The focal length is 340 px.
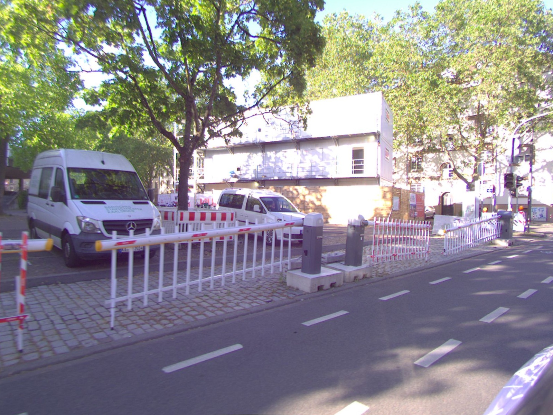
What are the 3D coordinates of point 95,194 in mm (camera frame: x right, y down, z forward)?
(-4042, -274, 7361)

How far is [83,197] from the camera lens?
23.2ft

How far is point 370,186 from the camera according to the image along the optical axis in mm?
22591

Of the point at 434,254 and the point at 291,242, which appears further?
the point at 434,254

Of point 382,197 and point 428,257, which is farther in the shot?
point 382,197

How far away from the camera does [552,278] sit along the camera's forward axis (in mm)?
7967

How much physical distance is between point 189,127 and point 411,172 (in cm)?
3843

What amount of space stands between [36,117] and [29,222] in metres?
12.9

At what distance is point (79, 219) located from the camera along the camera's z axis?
657cm

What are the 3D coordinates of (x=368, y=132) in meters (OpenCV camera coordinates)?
(6.25, -4.94, 24.03)

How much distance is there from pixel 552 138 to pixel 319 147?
81.3 feet

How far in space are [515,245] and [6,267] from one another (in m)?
17.7

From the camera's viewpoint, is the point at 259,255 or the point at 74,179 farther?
the point at 259,255

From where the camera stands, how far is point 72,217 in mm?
6696

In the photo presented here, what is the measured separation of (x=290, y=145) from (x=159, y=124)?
17.1 m

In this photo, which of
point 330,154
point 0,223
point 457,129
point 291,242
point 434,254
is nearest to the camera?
point 291,242

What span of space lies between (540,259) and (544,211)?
97.6ft

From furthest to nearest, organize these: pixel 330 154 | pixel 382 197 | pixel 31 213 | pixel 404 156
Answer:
pixel 404 156
pixel 330 154
pixel 382 197
pixel 31 213

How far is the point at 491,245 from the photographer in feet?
48.9

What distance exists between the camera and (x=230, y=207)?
43.7 feet

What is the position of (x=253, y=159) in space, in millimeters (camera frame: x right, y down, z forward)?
(-1902, -3803, 28073)

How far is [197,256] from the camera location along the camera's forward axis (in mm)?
8698

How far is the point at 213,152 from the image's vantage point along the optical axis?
1175 inches
